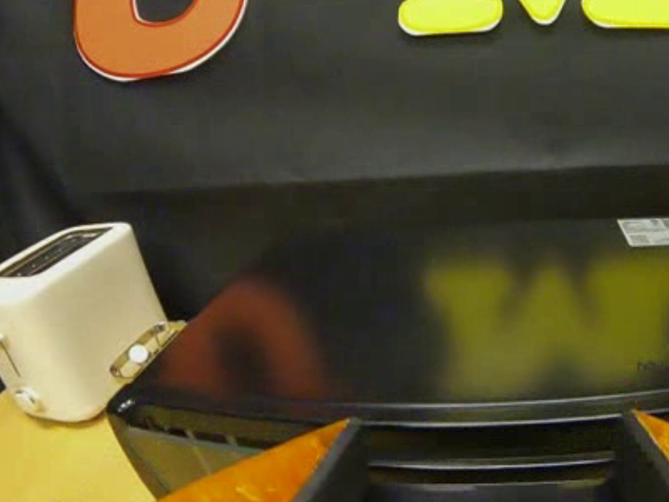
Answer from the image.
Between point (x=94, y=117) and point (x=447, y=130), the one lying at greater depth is point (x=94, y=117).
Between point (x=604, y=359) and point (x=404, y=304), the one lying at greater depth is point (x=404, y=304).
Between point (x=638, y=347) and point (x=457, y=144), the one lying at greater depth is point (x=457, y=144).
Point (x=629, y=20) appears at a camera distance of 41 cm.
